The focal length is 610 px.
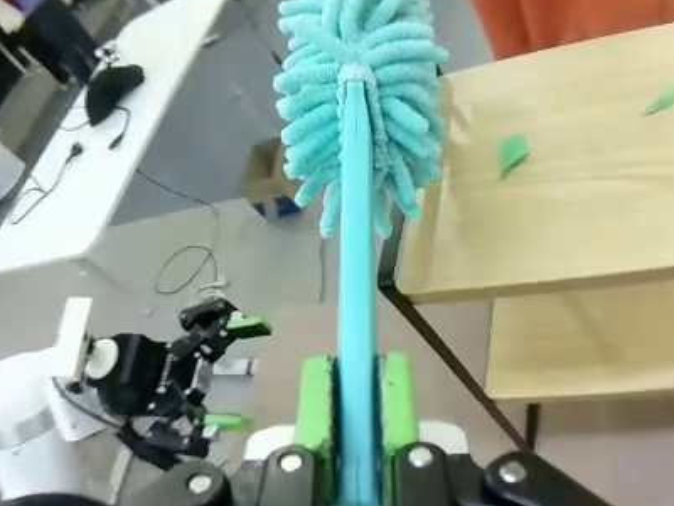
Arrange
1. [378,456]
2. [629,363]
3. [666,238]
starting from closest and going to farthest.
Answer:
[378,456]
[666,238]
[629,363]

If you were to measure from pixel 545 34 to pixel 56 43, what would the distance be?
13.159ft

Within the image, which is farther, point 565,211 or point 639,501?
point 639,501

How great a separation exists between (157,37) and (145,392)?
1.641m

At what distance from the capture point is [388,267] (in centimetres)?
38.0

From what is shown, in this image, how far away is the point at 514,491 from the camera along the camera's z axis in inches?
3.82

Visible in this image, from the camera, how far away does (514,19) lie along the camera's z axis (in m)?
0.720

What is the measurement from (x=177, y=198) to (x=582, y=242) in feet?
9.088

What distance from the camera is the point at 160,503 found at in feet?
0.317

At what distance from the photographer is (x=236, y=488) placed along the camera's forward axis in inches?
4.27

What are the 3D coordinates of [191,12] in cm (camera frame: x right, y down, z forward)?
(-47.9, -78.7, 185.9)

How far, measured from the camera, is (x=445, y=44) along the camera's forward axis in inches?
98.96

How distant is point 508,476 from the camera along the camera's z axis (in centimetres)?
10.1

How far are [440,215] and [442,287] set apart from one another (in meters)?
0.055

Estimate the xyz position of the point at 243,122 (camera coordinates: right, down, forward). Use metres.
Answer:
(-0.474, -0.659, 3.013)

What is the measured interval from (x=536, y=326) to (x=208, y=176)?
2546 mm

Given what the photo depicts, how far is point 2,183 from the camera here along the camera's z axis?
13.438 ft

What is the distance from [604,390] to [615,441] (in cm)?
16.5

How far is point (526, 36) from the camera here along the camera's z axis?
0.734 metres

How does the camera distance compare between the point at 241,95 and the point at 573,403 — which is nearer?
the point at 573,403

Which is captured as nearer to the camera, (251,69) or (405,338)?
(405,338)

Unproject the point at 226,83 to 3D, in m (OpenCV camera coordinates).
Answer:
(-0.632, -0.967, 3.357)

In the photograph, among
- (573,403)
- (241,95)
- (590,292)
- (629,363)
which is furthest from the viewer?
(241,95)
